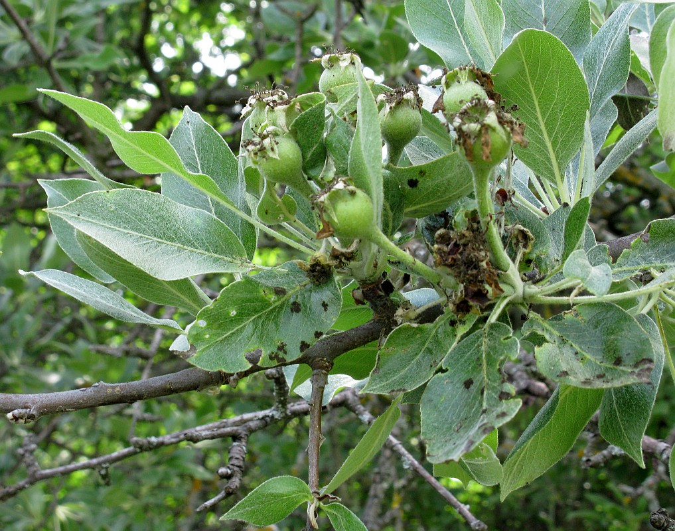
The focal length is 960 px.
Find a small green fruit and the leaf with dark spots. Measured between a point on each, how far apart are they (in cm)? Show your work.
Small green fruit: pixel (279, 160), depth ≈ 25.5 cm
Leaf with dark spots: pixel (264, 319), depth ≈ 27.0 cm
Difference in the image plane ≈ 4.3 cm
Depth difference = 27.0 - 25.5 = 1.5 cm
Total distance = sqrt(difference in the image plane^2 + depth difference^2) = sqrt(4.3^2 + 1.5^2) = 4.6 cm
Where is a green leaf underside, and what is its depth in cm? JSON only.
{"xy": [156, 232], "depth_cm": 26.5}
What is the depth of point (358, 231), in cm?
24.1
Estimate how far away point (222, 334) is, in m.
0.264
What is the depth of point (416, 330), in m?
0.268
